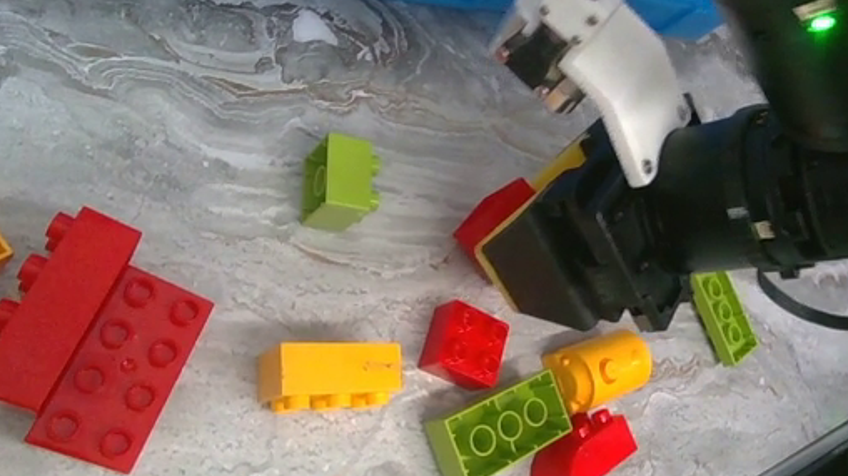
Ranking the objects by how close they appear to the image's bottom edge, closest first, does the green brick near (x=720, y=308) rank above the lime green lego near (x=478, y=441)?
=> No.
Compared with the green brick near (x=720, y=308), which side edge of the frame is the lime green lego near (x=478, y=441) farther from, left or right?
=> Right.
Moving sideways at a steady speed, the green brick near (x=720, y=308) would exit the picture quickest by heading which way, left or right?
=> Right.
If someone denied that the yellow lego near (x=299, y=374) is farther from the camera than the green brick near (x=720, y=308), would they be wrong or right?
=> Right.
